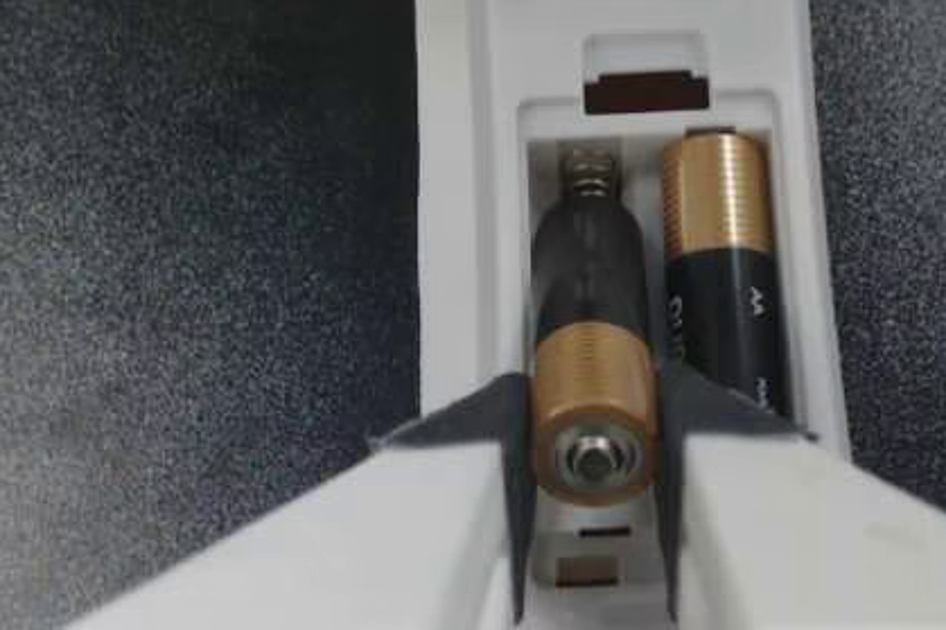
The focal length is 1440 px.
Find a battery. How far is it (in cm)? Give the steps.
Pixel: (721, 272)
Edges: (666, 282), (778, 271)
Apparent size = √((778 - 666)² + (282 - 271)²) = 113 px
True size ≈ 1.4 cm
Depth = focal length · true size / apparent size = 1440 · 1.4 / 113 = 17.8 cm
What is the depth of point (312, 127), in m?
0.213
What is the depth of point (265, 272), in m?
0.206
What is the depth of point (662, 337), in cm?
18.6
